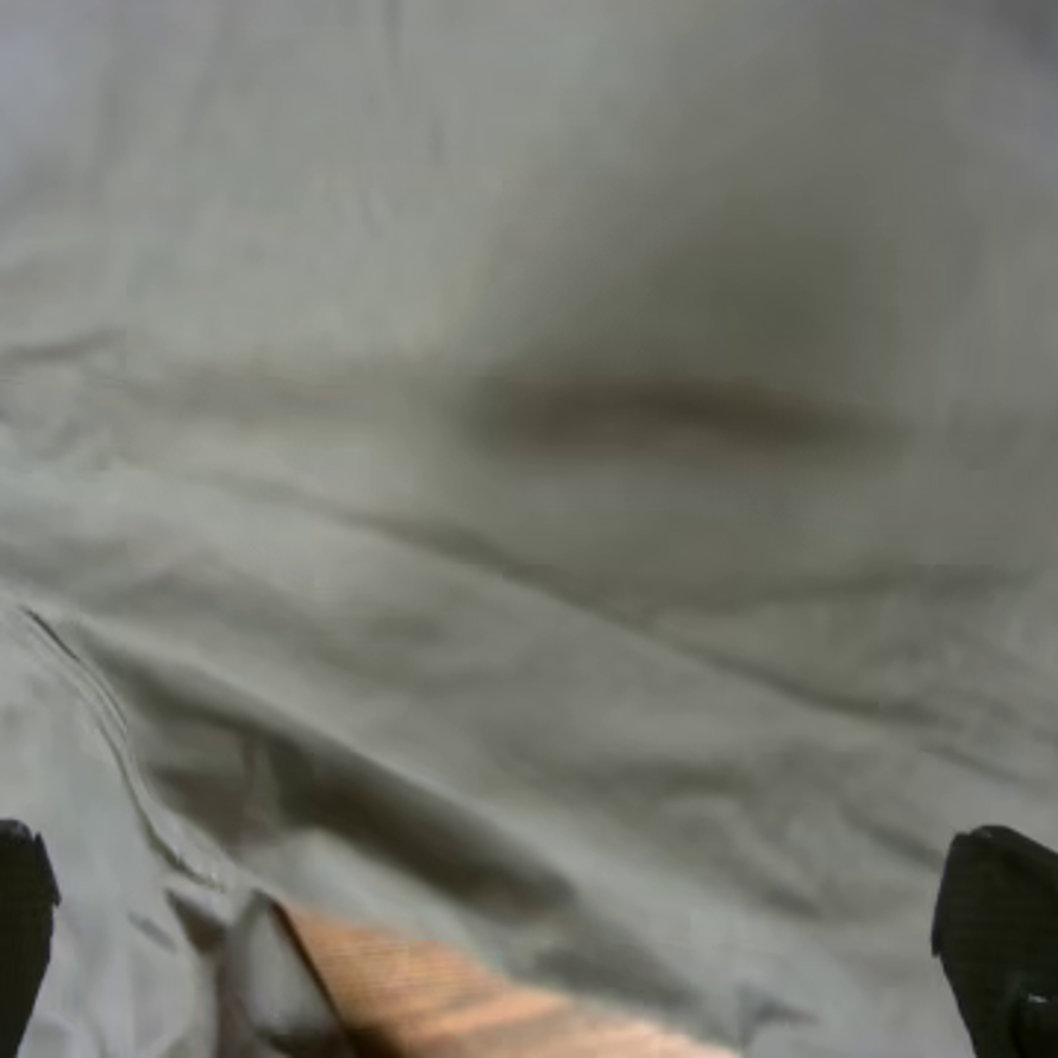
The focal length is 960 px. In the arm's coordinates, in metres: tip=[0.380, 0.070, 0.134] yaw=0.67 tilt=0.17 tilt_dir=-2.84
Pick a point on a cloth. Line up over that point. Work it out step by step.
Cloth: pixel (498, 468)
Spot straight below the gripper: (593, 460)
Gap right in the picture ≈ -0.022 m
Gap up in the picture ≈ -0.003 m
Picture right, in the arm's axes = (cos(yaw), sin(yaw)) = (cos(0.67), sin(0.67)) = (0.784, 0.621)
Picture up, in the arm's axes = (-sin(yaw), cos(yaw)) = (-0.621, 0.784)
Move = gap right × picture right + gap up × picture up = -0.022 × (0.784, 0.621) + (-0.003) × (-0.621, 0.784) = (-0.015, -0.016) m
New position = tip + move = (0.380, 0.070) + (-0.015, -0.016) = (0.365, 0.054) m
Length of the move = √((-0.015)² + (-0.016)²) = 0.022 m
Already lined up (within 0.02 m)? 0.022 ≥ 0.02, so no
